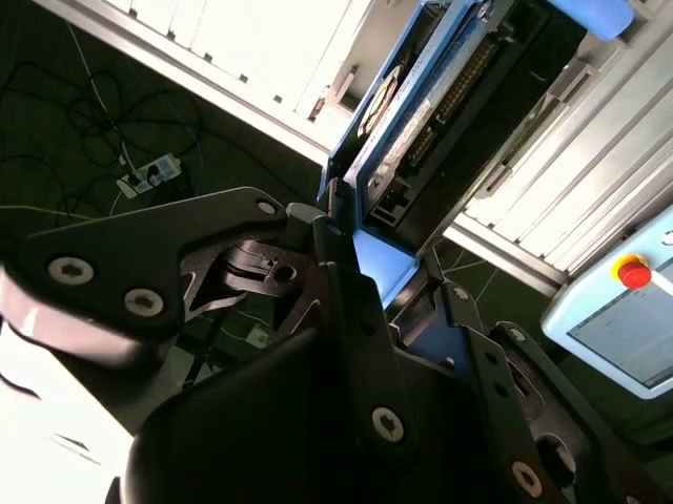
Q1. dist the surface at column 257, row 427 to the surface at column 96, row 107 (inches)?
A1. approximately 59.3 inches

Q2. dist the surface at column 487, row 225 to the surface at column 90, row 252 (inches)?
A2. approximately 18.5 inches

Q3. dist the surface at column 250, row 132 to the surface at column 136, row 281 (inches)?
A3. approximately 51.2 inches

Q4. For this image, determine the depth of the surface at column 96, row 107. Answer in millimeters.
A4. approximately 1288 millimeters

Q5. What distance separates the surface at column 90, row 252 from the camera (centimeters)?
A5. approximately 7.2 centimeters

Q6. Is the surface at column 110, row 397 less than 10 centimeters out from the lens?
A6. yes

